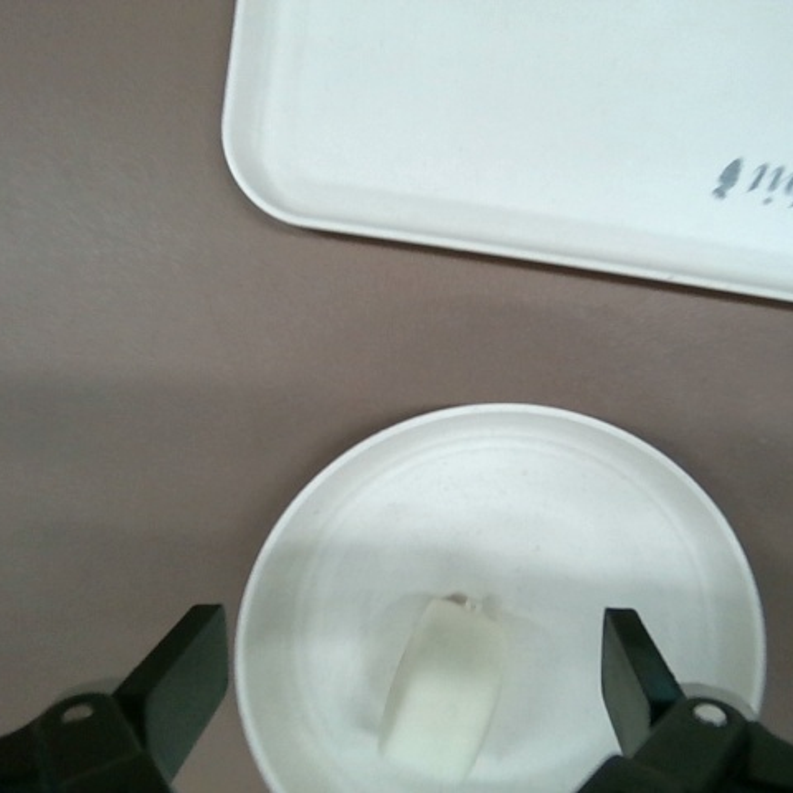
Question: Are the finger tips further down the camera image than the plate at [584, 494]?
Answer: yes

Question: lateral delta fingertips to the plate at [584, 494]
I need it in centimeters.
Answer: right by 6.2 centimeters

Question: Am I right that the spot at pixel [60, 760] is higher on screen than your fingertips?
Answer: no

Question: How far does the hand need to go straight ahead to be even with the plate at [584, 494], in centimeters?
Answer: 9.6 centimeters

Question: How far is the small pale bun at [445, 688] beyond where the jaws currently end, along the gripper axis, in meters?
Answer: 0.071 meters

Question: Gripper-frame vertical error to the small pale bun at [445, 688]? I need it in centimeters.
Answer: down by 5.1 centimeters

